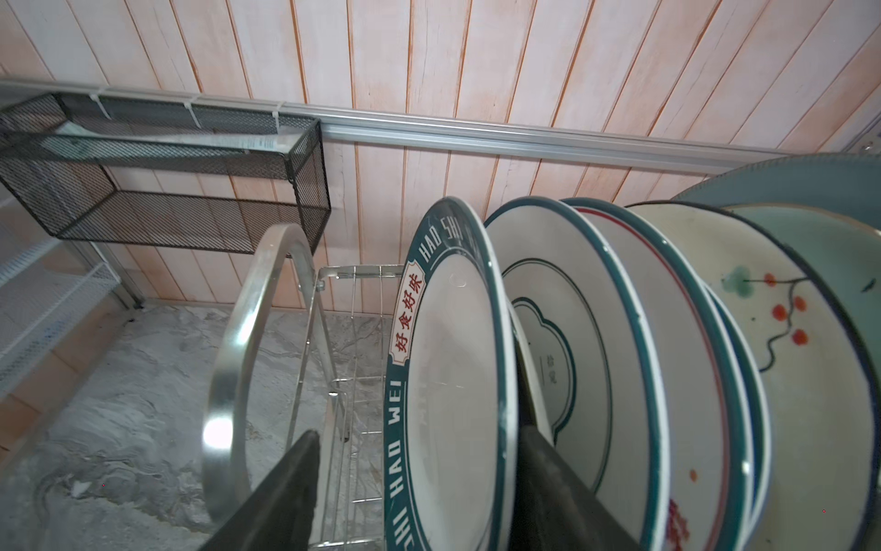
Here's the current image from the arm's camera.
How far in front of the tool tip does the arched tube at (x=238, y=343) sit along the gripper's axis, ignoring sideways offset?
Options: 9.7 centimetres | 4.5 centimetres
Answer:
4.5 centimetres
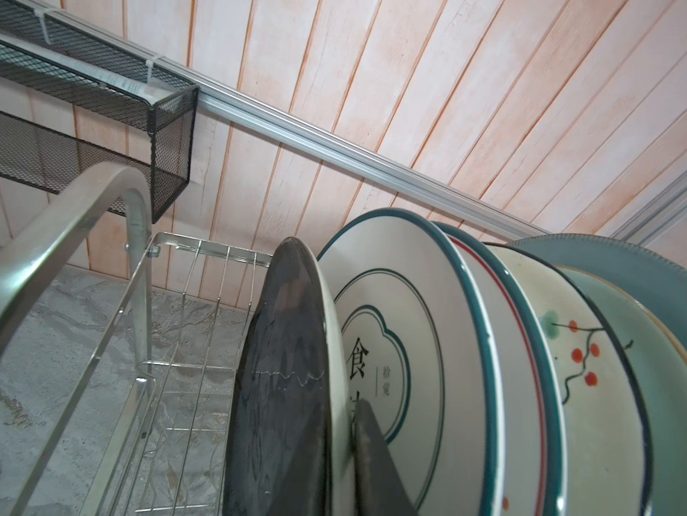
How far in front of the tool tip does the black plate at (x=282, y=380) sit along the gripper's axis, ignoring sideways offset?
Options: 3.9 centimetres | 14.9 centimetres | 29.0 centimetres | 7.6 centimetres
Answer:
3.9 centimetres
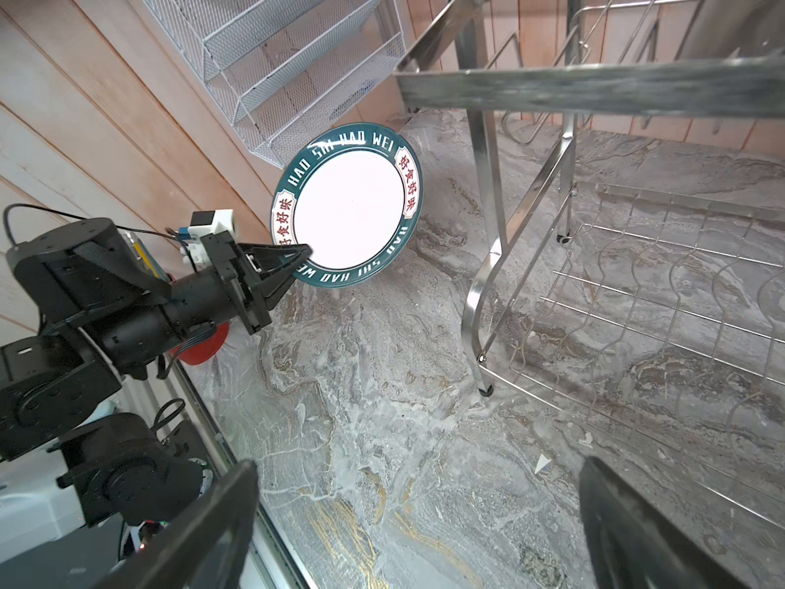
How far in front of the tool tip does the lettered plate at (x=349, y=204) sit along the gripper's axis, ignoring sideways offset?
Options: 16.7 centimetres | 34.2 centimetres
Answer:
34.2 centimetres
